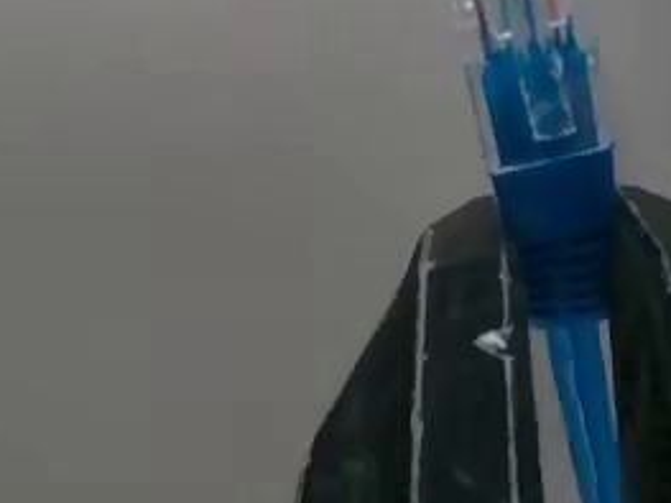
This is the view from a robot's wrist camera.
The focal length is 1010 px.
**ok so point (113, 14) and point (452, 402), which one is further away from the camera in this shot**
point (113, 14)

**How much distance separates the camera from point (577, 264)? [m] Digits only.**
0.092

**Please report the distance between the lens and point (560, 162). [m] Digits only.**
0.089

**Work out whether point (432, 483) or point (325, 75) is the more distant one.**
point (325, 75)

**How far from the camera would you say point (595, 366) is? [m] Digits only.**
0.097

**Distance between point (325, 75) and point (113, 14) please
[m] Digits only.**
0.027

**Could you work out the distance between point (432, 483) and point (595, 366)? [m] Digits only.**
0.037

**what is distance between point (452, 402) and point (560, 162)
[m] Digits only.**
0.030

